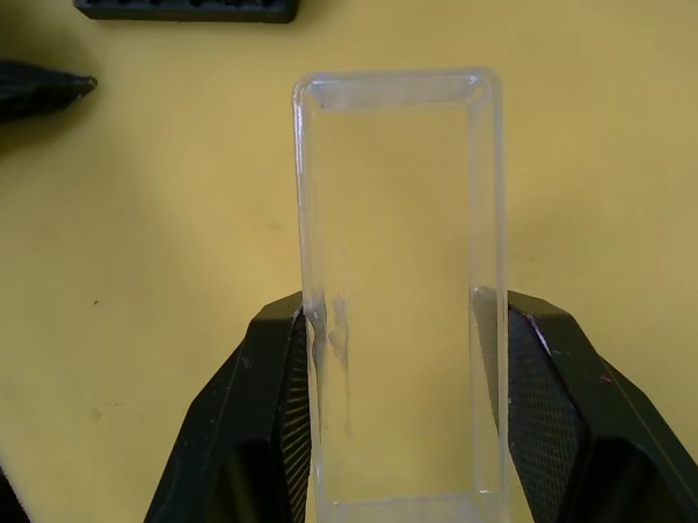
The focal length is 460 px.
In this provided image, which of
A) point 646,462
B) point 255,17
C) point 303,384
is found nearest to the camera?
point 646,462

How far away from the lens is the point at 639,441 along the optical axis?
0.06 meters

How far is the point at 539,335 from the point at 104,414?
17.0 centimetres

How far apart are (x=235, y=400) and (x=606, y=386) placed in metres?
0.05

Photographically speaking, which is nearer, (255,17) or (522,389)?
(522,389)

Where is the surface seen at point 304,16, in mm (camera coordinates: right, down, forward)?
(-17, -94, 175)

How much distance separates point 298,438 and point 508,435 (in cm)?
3.9

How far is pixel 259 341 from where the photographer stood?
73 millimetres

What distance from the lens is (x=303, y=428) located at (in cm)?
7.5

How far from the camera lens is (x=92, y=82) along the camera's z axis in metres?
0.19

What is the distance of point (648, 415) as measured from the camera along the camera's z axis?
6.0 centimetres

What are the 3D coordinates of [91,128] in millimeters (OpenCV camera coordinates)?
(-107, -55, 189)

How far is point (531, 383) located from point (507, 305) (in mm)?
15

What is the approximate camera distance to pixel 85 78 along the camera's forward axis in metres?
0.19

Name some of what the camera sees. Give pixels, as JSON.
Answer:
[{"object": "clear rectangular plastic cover", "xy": [395, 290]}]

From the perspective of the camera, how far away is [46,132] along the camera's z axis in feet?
0.64

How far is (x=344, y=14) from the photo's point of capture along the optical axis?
0.17m

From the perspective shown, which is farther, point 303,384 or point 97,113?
point 97,113
